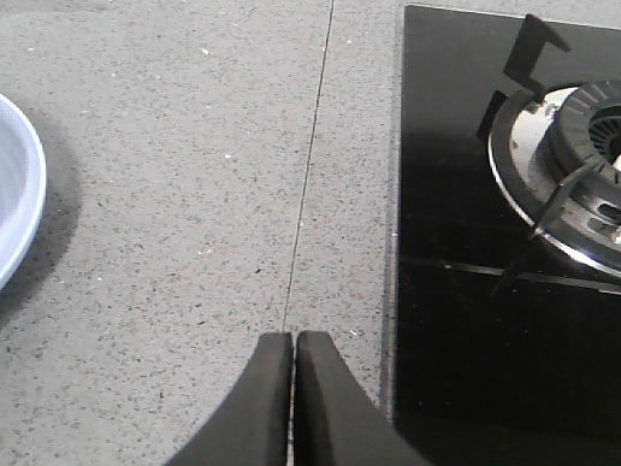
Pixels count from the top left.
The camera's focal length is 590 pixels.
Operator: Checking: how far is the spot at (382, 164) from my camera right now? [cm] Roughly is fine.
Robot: 41 cm
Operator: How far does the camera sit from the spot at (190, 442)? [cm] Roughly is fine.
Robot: 8 cm
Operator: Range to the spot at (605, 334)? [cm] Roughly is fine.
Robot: 34 cm
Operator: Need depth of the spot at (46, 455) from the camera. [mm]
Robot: 283 mm
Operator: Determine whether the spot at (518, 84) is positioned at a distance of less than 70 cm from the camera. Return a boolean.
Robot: True
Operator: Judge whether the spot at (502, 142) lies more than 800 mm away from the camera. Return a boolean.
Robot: False
